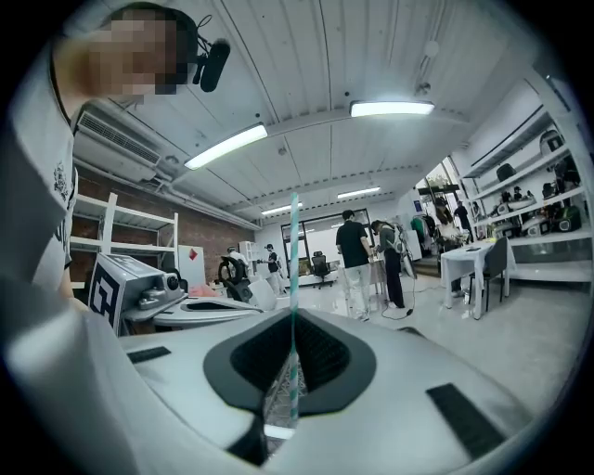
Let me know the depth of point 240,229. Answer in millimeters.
around 4257 mm
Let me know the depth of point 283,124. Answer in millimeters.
around 1464 mm
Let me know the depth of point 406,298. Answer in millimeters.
around 1834 mm
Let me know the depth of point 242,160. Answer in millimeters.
around 2066 mm
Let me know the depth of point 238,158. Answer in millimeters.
around 2000 mm
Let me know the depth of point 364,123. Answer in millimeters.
around 1634 mm
